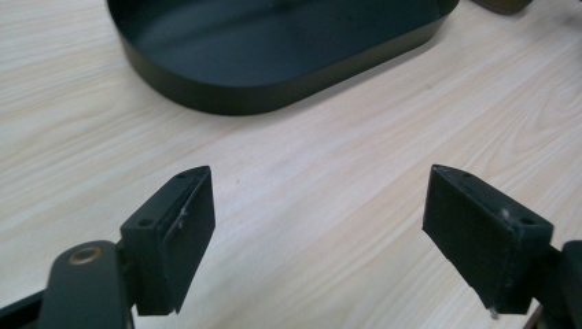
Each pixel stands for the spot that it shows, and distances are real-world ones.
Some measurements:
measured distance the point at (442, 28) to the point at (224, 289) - 293 millimetres
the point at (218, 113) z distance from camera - 187 millimetres
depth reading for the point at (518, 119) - 245 millimetres
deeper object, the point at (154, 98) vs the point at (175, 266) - the point at (154, 98)
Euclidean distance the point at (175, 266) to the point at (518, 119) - 284 millimetres
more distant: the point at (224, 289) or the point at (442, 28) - the point at (442, 28)
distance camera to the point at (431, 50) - 262 millimetres
